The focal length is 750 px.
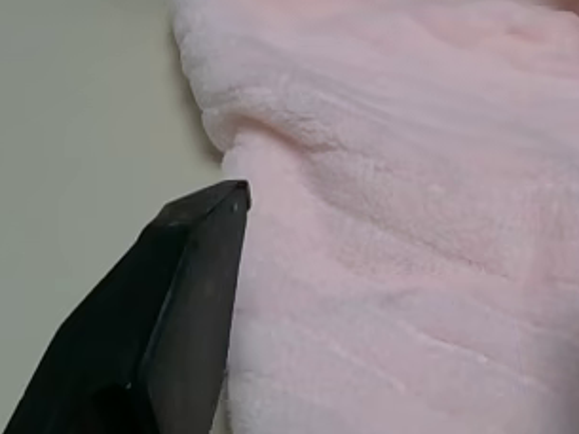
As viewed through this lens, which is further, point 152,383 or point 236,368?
point 236,368

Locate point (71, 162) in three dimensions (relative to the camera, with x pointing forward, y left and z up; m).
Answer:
(0.223, 0.062, 0.016)

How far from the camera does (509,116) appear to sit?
0.22 meters

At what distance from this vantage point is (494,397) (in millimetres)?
164

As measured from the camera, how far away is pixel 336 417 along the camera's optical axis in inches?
6.50

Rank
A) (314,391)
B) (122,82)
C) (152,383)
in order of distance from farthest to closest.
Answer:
(122,82) > (314,391) > (152,383)

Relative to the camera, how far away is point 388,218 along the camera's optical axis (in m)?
0.20

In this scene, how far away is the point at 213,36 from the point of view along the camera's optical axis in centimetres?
23.1

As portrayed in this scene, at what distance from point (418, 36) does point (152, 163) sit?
9.5cm

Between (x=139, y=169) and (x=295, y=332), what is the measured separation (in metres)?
0.07

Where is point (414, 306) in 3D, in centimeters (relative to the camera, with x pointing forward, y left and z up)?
(18.2, -3.1, -2.1)

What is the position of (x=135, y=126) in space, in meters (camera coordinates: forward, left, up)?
(0.231, 0.046, 0.028)

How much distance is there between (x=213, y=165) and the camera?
0.712 ft

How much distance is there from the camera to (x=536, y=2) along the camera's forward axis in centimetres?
24.6

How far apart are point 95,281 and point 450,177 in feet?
0.32

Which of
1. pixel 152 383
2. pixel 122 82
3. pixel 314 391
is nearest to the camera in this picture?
pixel 152 383

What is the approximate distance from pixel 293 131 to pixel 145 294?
0.13m

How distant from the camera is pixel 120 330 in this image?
0.08m

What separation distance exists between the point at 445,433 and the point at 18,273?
0.364 ft

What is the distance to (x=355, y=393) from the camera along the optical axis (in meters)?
0.17

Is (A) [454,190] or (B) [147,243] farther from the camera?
(A) [454,190]

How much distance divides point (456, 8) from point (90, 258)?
141 millimetres

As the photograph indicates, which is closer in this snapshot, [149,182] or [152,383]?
[152,383]
